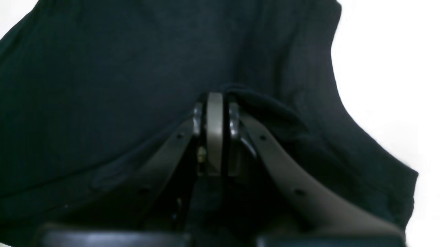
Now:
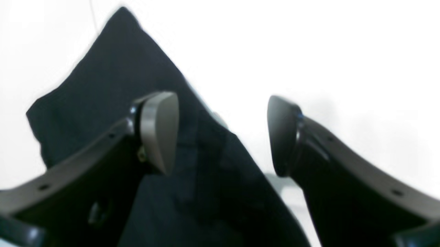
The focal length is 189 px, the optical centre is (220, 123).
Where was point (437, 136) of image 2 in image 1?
out of view
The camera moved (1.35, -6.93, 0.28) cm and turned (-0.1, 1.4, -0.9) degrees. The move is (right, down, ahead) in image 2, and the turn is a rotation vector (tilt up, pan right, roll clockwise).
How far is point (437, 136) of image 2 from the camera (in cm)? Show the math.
Match in image 1: out of view, so can't triangulate
Depth ≈ 15.6 cm
